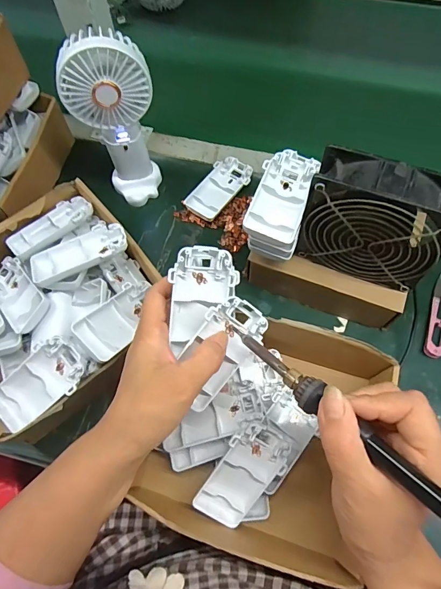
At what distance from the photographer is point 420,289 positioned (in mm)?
443

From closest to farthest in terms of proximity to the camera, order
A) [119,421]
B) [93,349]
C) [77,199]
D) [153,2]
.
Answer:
[119,421] → [93,349] → [77,199] → [153,2]

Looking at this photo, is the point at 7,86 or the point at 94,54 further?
the point at 7,86

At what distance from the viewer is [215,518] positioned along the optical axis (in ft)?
1.096

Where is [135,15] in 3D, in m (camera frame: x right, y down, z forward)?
(-0.147, -0.482, 0.666)

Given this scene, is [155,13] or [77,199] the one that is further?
[155,13]

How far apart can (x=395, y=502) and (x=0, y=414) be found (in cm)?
32.4

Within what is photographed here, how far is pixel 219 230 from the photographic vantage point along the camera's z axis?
1.569ft

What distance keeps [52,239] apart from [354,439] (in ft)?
1.132

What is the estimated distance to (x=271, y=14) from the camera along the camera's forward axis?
72.3cm

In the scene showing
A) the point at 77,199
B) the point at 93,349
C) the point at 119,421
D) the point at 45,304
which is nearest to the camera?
the point at 119,421

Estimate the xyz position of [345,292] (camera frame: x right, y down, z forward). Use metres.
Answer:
(0.129, -0.003, 0.399)

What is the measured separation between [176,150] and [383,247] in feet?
1.053

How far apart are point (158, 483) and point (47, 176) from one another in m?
0.386

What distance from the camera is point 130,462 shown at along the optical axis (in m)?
0.275

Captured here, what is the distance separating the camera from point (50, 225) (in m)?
0.430

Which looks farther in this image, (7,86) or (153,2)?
(153,2)

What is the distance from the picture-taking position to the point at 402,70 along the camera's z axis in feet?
2.407

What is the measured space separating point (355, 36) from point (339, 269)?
1.916 feet

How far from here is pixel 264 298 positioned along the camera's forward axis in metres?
0.447

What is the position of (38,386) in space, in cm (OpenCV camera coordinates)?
(-16.4, 8.3, 34.5)

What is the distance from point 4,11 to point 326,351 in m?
1.149

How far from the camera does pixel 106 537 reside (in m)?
0.416
